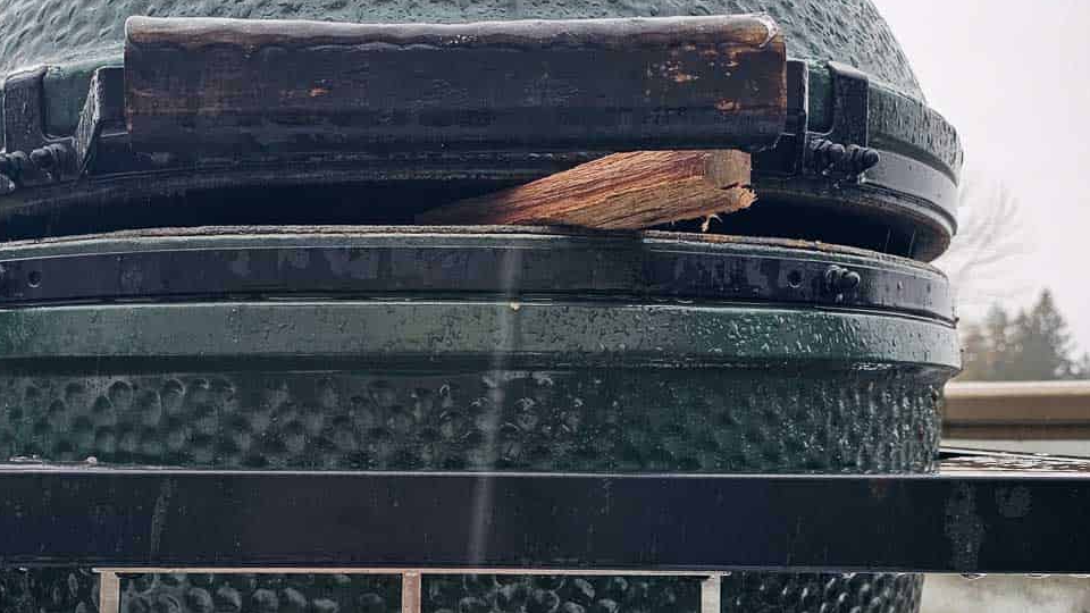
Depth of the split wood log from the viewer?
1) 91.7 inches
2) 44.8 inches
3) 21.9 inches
3
